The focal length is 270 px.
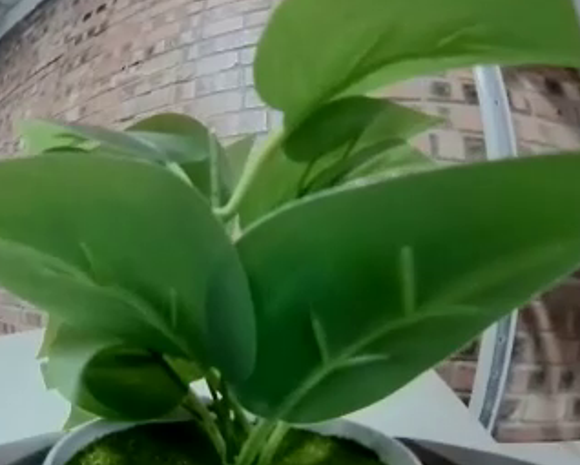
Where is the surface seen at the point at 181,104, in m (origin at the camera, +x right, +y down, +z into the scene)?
(-0.246, -0.316, 0.625)

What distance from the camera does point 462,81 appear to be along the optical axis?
517 mm

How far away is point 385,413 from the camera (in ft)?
0.78

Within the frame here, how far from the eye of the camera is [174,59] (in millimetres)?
655

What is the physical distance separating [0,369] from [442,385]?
1.994ft

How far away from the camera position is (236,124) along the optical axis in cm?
58.6

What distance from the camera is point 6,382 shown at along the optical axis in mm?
192

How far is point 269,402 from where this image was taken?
0.07 m

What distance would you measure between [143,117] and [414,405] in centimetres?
80.2

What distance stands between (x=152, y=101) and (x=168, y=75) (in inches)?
3.07

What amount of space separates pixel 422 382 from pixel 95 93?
1053 mm

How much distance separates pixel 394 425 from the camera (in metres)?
0.21

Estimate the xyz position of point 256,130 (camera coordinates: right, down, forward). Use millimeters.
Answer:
(-65, -214, 576)

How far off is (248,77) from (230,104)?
0.08 metres

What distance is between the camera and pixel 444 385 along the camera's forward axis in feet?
1.00

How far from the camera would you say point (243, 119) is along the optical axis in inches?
23.06

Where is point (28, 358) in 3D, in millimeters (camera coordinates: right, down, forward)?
(-396, 171, 274)
